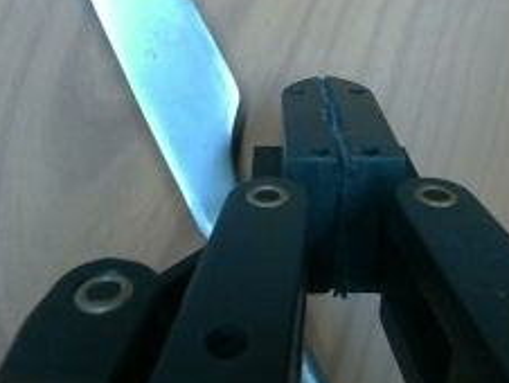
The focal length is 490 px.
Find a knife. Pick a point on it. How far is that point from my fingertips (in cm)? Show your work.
Where the fingertips would meet: at (332, 148), depth ~ 11.2 cm
Knife: at (158, 39), depth ~ 11.4 cm
Forward = object depth - fingertip depth = 11.4 - 11.2 = 0.2 cm
Right of the fingertips ~ -4.0 cm
Down from the fingertips ~ -2.5 cm
Straight-line distance = sqrt(forward**2 + right**2 + down**2) = sqrt(0.2**2 + (-4.0)**2 + (-2.5)**2) = 4.7 cm
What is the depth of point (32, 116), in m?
0.109
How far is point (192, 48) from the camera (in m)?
0.115
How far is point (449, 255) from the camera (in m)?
0.062
